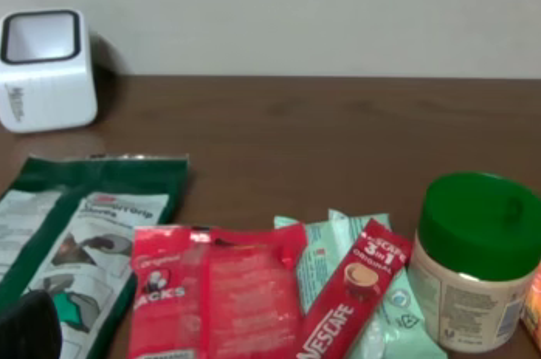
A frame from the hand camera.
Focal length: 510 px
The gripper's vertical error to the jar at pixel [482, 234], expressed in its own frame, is 6.9 centimetres down.
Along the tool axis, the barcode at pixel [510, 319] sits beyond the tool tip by 13.8 centimetres.
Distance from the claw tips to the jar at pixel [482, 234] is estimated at 17.6 centimetres.
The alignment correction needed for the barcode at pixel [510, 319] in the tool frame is 11.2 centimetres right and 12.6 centimetres down.
